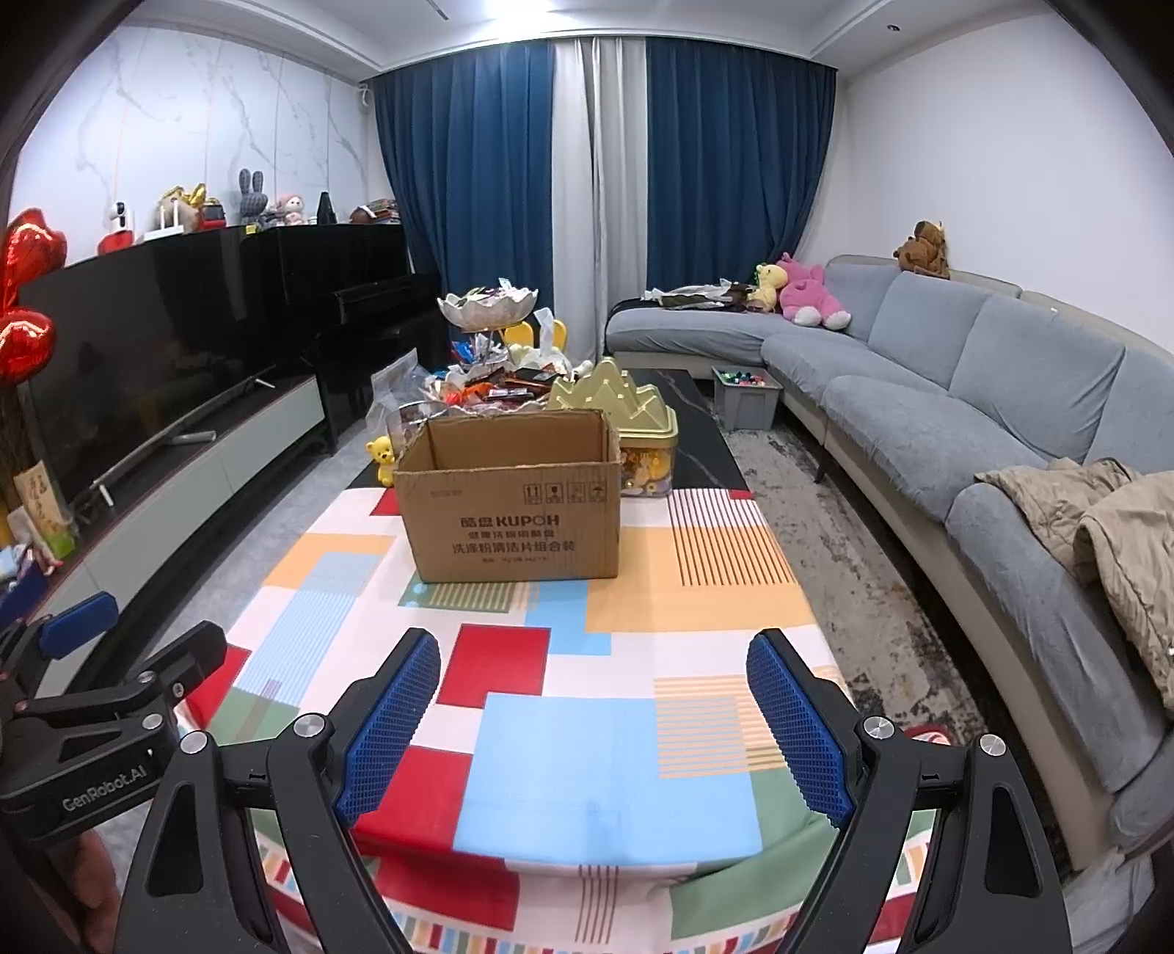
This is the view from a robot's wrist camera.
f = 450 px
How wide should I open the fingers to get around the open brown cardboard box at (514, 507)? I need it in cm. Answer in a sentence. The true width of the open brown cardboard box at (514, 507) is 23 cm.
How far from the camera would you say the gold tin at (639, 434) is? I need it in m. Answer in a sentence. From the viewpoint of this photo, the gold tin at (639, 434) is 0.61 m away.
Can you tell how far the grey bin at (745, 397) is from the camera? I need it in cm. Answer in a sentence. Relative to the camera, the grey bin at (745, 397) sits at a depth of 180 cm.
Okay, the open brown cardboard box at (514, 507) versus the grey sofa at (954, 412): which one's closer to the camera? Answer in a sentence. Between the open brown cardboard box at (514, 507) and the grey sofa at (954, 412), the lens is nearest to the open brown cardboard box.
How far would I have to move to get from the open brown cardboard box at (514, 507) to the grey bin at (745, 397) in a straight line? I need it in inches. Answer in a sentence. Between the open brown cardboard box at (514, 507) and the grey bin at (745, 397), the distance is 63 in.
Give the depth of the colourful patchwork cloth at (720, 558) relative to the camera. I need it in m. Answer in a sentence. The z-distance from the camera to the colourful patchwork cloth at (720, 558) is 0.54 m.
